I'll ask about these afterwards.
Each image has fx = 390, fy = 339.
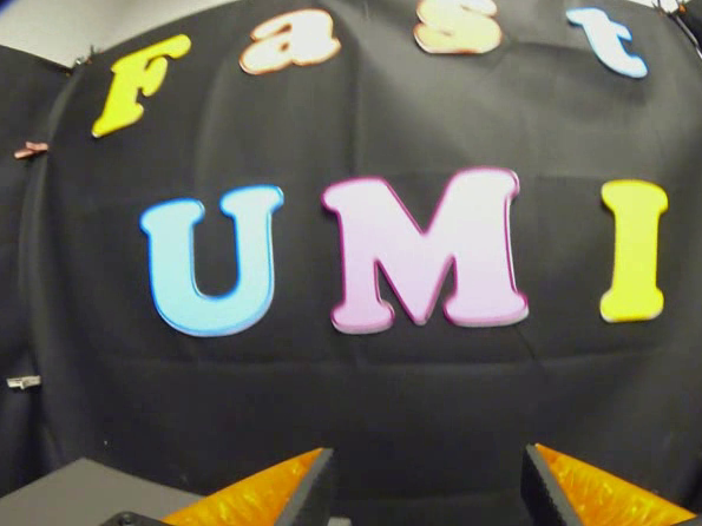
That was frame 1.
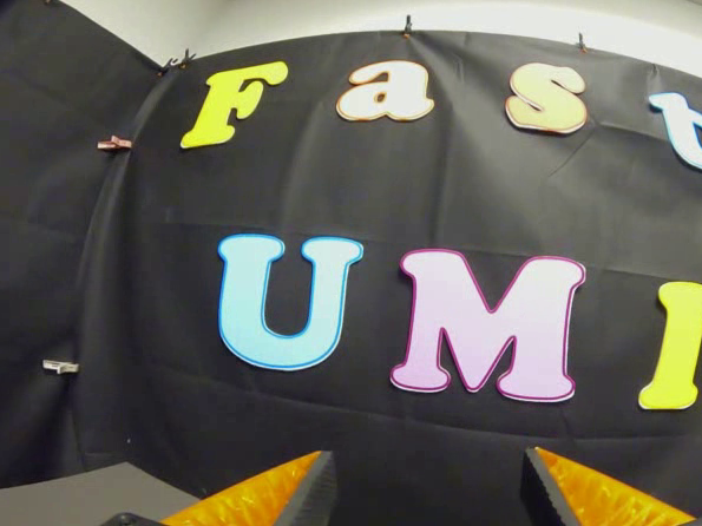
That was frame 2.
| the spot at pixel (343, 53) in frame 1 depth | 0.748 m |
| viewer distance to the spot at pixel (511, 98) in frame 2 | 0.797 m |
